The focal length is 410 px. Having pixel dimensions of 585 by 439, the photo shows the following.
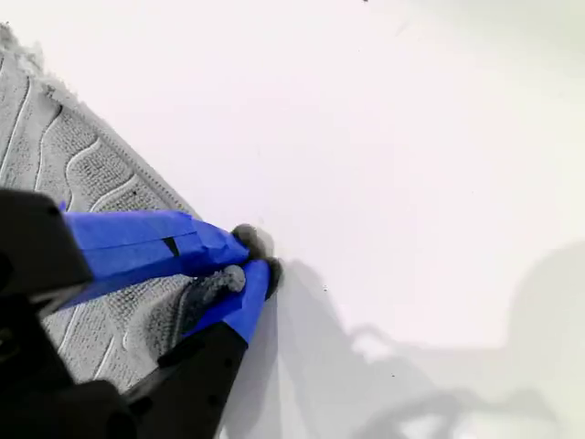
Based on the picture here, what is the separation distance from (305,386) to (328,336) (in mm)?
20

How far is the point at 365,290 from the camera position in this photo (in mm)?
140

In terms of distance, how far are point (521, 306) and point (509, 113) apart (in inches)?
2.32

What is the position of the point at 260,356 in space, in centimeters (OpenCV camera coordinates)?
(-1.3, 5.0, 15.1)

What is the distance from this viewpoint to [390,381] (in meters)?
0.136

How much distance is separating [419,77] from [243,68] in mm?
65

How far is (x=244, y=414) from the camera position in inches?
6.00

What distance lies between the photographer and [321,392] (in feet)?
0.471

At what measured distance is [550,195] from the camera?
12.4 centimetres

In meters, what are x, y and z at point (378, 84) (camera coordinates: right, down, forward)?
(0.028, -0.046, 0.141)

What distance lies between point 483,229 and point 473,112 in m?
0.037

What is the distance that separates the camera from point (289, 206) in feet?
0.489

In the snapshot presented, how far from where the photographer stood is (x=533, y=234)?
0.408ft

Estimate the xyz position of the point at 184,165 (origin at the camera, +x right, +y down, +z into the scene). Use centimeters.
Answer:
(-4.4, -2.1, 16.3)

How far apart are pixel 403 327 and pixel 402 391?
0.021m

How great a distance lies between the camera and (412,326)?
0.441 feet

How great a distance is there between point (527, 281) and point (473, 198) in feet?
0.096

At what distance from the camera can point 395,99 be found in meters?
0.139
